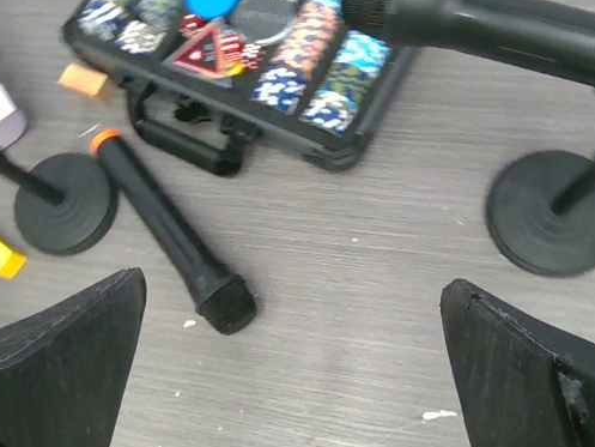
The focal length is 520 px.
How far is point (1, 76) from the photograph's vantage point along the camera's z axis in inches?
23.55

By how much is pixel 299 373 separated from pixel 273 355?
0.028 metres

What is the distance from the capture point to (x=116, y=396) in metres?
0.131

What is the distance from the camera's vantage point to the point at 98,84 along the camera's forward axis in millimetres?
543

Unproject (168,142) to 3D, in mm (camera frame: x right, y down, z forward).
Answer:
(-128, -80, 512)

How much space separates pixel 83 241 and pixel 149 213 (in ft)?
0.258

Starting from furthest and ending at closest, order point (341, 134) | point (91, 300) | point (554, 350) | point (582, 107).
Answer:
1. point (582, 107)
2. point (341, 134)
3. point (91, 300)
4. point (554, 350)

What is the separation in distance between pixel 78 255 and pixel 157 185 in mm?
111

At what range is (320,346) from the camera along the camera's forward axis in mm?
455

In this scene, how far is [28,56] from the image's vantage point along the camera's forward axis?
601 millimetres

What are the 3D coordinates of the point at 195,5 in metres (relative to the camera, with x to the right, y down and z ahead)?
(-0.100, -0.213, 0.506)

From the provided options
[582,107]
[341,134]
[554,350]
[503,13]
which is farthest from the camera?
[582,107]

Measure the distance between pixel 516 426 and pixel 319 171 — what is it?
41.3cm

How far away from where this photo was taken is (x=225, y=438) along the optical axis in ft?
1.460

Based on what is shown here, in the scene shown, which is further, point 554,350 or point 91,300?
point 91,300

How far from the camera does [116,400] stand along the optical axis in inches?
5.18

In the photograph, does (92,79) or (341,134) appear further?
(92,79)

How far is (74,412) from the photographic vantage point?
4.19 inches

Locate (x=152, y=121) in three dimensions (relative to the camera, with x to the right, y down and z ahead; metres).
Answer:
(-0.145, -0.102, 0.520)

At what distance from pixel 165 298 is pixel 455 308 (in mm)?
392

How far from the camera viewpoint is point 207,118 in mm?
506

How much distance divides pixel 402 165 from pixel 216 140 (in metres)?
0.187

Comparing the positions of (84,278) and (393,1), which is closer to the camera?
(393,1)
